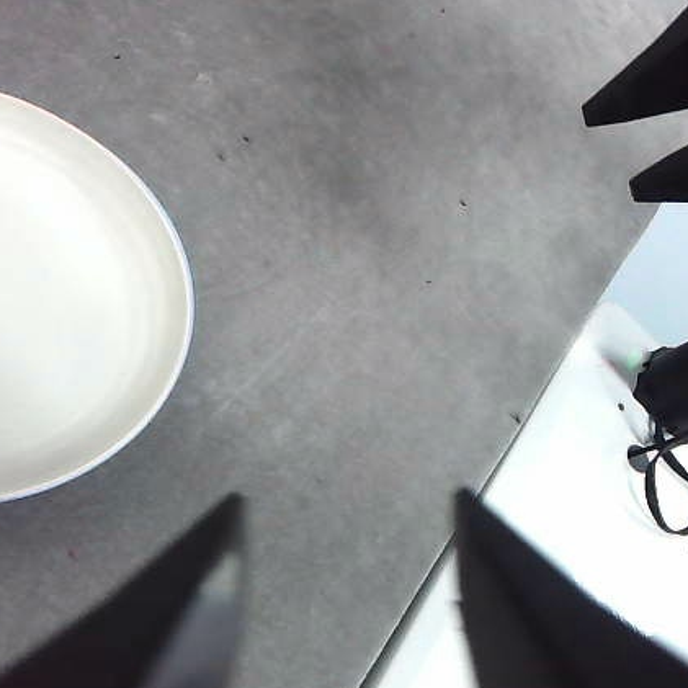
Forward gap along the approach axis between gripper tips and the white plate @ (x=7, y=301) in meters? Round it. Tell me briefly.
=> 0.22 meters or so.
For alignment with the white plate @ (x=7, y=301), would you move the gripper left or right? Tell me briefly.
=> It's left for the white plate @ (x=7, y=301).
